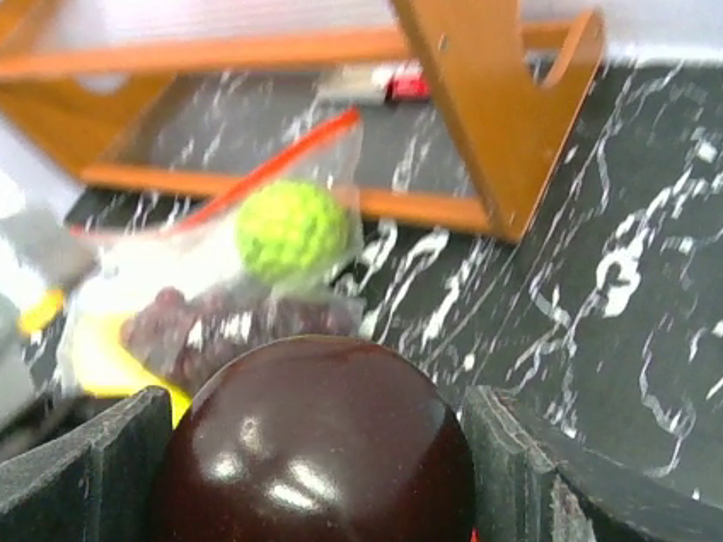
- If the image were mirrored left to right before planning, on which side, right or left, would the wooden rack located at 510,121 appear?
(A) right
(B) left
- (B) left
- Which edge of the photo, right or left, is the wooden rack located at 510,121 farther from?
(A) right
(B) left
- (B) left
